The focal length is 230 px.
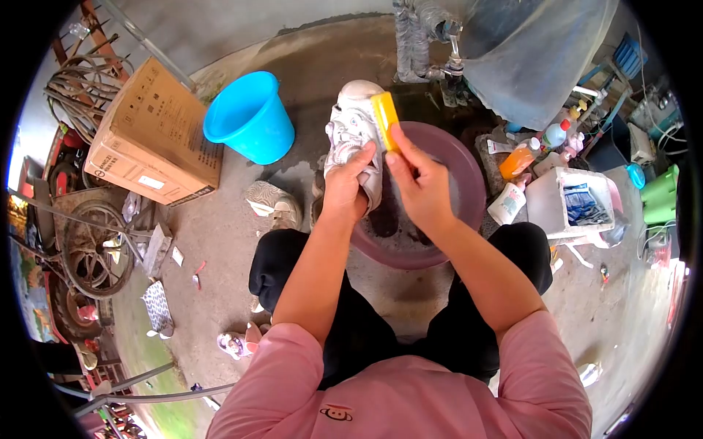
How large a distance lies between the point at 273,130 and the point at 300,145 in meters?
0.18

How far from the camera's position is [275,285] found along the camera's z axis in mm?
323

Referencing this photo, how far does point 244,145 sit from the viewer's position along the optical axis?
74.0 centimetres

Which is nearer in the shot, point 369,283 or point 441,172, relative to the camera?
point 441,172

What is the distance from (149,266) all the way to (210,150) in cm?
80.3

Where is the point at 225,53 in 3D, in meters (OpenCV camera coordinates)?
(-0.999, -1.259, 1.239)

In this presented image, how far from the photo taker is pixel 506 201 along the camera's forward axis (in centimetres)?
51.3

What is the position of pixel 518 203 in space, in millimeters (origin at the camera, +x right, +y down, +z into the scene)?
(467, -26, 500)

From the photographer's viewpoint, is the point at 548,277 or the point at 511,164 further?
the point at 511,164

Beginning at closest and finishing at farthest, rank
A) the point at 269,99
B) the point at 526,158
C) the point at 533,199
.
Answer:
the point at 526,158, the point at 533,199, the point at 269,99

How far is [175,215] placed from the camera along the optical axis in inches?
39.23

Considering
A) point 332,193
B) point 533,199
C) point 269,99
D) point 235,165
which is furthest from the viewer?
point 235,165

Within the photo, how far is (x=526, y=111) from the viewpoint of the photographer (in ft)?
1.41

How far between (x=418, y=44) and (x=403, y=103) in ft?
1.81

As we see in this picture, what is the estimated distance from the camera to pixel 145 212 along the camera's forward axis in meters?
1.05

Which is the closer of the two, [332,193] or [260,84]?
[332,193]

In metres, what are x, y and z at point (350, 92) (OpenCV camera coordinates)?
(-0.002, -0.147, 0.248)

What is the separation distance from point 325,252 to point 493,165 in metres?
0.57

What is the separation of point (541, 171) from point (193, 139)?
1.37 m

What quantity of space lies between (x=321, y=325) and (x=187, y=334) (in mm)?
1088

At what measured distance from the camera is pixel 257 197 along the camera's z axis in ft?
2.80

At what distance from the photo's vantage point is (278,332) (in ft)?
0.82

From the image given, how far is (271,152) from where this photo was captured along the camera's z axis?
83.7cm
